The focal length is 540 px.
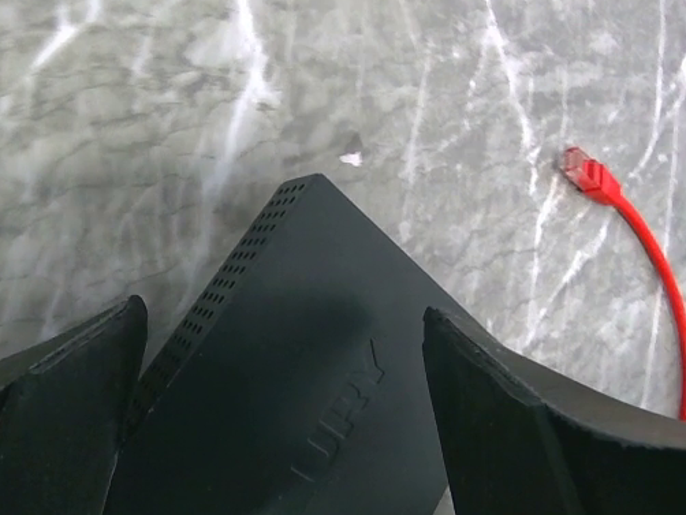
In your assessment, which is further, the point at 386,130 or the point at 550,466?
the point at 386,130

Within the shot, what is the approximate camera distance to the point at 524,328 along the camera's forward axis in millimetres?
242

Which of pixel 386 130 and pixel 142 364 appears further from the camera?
pixel 386 130

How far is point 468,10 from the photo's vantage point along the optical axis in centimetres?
21.5

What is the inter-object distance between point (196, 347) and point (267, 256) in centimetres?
3.0

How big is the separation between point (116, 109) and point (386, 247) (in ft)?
0.28

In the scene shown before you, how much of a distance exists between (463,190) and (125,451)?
0.16 m

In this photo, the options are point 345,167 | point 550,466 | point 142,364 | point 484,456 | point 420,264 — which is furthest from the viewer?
point 420,264

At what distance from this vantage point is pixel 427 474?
0.563ft

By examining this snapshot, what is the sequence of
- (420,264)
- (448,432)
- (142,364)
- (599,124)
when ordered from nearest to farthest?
(448,432) < (142,364) < (420,264) < (599,124)

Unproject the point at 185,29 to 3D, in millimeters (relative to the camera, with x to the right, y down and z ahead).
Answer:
(-46, -67, 153)

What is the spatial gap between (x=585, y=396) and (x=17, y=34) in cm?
15.1

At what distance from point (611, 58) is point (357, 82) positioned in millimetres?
154

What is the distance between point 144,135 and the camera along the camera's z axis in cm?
14.8

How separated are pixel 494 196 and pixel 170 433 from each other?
0.16 meters

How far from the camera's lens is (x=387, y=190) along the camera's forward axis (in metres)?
0.20

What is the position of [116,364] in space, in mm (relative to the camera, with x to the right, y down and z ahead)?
(-54, 25, 124)

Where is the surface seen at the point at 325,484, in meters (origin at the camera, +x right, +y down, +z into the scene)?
(-0.005, 0.064, 0.152)

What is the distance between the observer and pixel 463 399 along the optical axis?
115mm

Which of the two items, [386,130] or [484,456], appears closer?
[484,456]

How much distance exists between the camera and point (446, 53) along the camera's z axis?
210 millimetres

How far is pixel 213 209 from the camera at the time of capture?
0.16 m

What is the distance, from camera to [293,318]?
0.15 m
